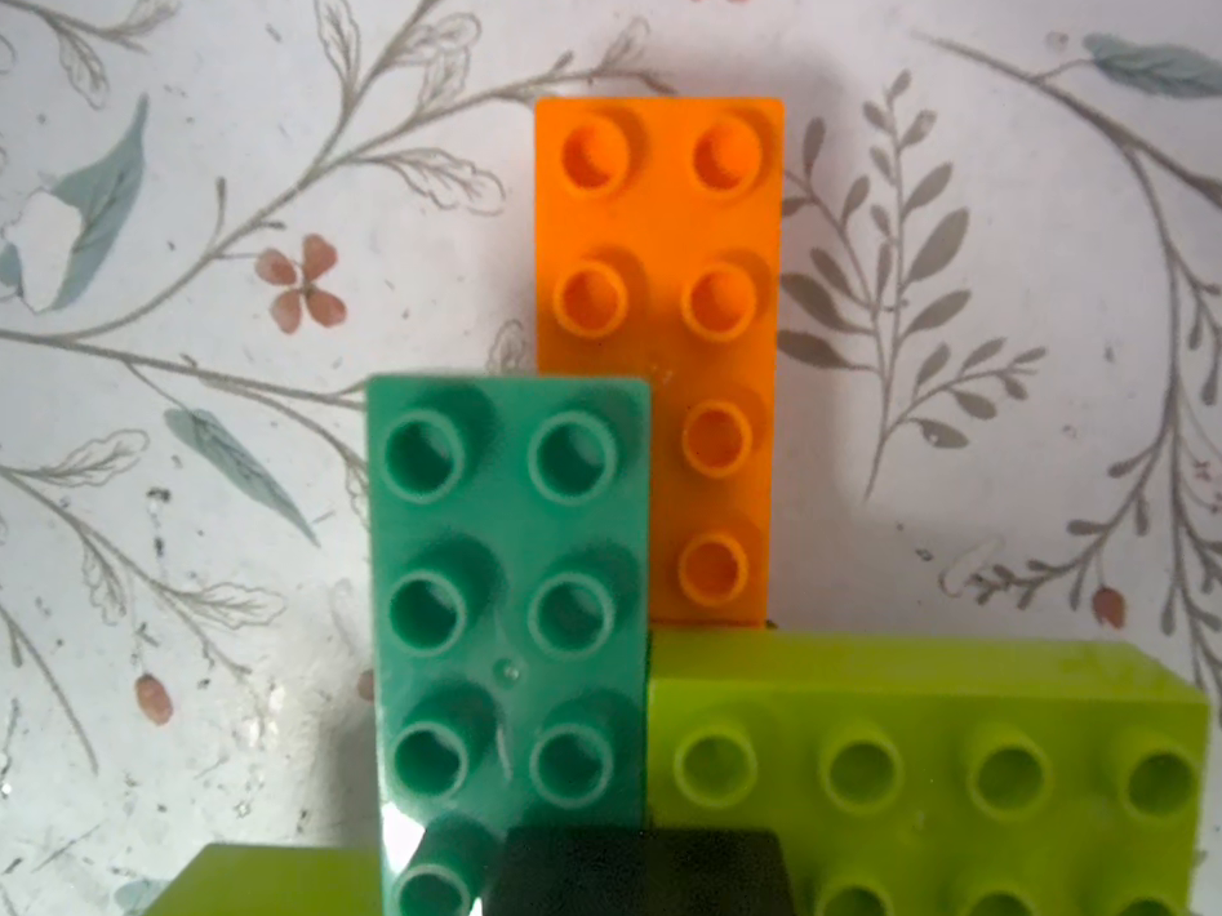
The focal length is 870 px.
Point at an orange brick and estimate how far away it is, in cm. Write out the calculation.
Position in the image: (661, 178)
Edges: (540, 360), (775, 362)
Size in pixels = √((775 - 540)² + (362 - 360)²) = 235 px
Real size ≈ 2.9 cm
Distance from the camera = focal length · real size / size in pixels = 870 · 2.9 / 235 = 10.7 cm
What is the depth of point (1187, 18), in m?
0.123
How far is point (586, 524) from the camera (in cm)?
9.4
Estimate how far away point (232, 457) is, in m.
0.139
